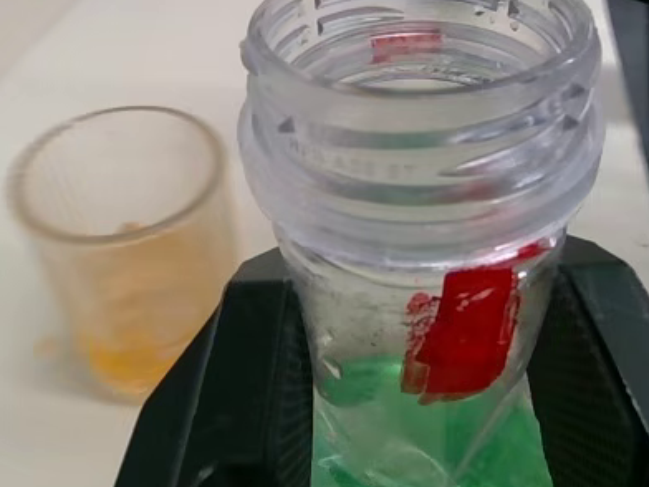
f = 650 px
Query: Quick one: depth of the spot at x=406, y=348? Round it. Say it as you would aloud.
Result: seven centimetres
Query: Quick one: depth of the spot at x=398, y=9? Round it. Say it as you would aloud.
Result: eight centimetres
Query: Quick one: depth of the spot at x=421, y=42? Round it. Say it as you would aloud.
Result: eight centimetres
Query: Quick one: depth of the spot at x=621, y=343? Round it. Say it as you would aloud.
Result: six centimetres
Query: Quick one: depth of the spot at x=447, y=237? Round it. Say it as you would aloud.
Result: six centimetres
